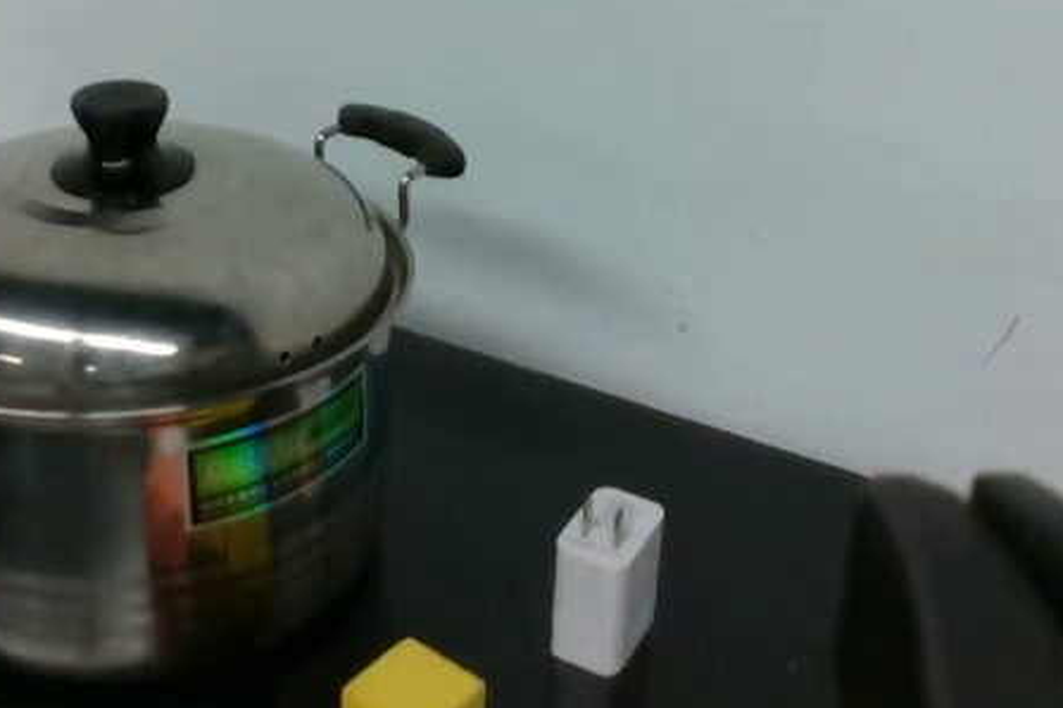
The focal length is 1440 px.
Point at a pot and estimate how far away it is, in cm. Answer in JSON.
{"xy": [105, 521], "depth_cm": 51.2}
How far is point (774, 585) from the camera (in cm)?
61.9
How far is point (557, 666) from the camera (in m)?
0.57
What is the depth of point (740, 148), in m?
0.69
